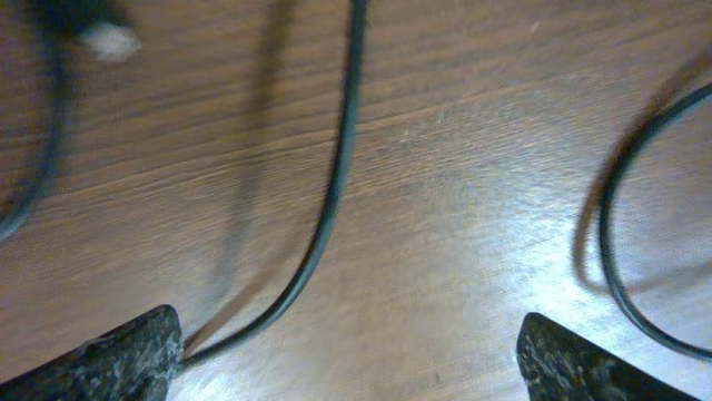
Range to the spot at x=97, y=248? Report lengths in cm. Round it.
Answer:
15 centimetres
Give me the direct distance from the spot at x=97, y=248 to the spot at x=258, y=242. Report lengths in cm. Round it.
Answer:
7 centimetres
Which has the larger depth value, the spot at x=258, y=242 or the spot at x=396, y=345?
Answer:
The spot at x=396, y=345
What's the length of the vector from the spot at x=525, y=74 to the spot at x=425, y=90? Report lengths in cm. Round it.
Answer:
4 centimetres
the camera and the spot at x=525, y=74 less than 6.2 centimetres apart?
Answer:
Nope
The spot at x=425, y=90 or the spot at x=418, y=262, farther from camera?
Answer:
The spot at x=418, y=262
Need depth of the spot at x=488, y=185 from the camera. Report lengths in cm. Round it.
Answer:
16 centimetres
